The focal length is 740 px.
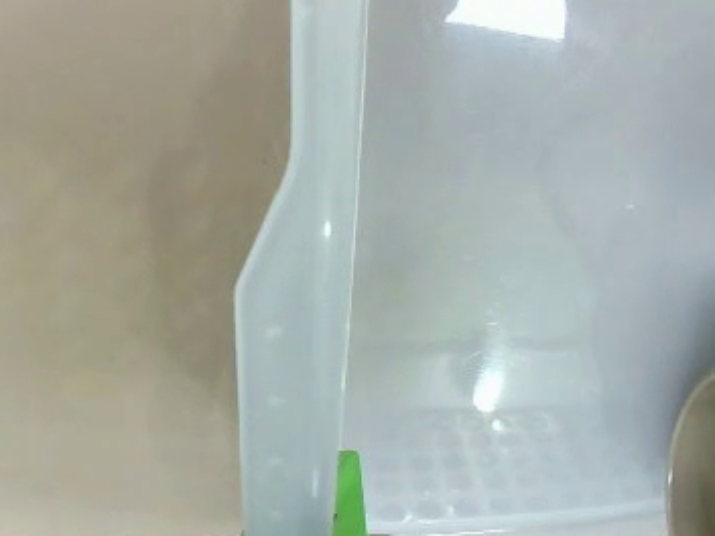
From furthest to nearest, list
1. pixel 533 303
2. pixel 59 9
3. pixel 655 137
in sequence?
pixel 533 303, pixel 655 137, pixel 59 9

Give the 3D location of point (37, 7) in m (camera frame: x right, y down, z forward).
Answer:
(-0.063, -0.053, 0.132)

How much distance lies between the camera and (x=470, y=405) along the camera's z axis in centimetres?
19.3

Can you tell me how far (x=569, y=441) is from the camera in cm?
20.2

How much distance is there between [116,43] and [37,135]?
28mm

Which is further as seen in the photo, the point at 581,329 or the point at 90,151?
the point at 581,329

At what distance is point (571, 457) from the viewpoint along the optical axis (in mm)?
205

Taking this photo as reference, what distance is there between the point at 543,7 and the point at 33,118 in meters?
0.11

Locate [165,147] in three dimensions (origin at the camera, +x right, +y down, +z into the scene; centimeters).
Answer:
(-4.0, -2.6, 15.0)

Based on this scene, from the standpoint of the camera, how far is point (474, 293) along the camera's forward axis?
0.17m

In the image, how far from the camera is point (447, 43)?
14.2 centimetres

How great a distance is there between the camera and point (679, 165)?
0.519ft

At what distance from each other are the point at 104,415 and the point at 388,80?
115 millimetres

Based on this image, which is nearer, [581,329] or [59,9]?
[59,9]

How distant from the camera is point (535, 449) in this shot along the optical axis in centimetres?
20.3

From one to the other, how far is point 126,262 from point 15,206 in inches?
1.15

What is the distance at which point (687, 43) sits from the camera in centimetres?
14.2

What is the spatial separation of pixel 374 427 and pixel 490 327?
0.04 metres

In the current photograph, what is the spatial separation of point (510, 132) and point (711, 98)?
0.158 feet

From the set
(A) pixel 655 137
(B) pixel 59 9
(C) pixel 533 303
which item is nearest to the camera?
(B) pixel 59 9

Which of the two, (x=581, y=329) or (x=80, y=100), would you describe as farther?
(x=581, y=329)

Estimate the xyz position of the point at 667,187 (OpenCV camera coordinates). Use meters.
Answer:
(0.073, -0.019, 0.161)

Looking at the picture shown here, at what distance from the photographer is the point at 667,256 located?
0.564 feet
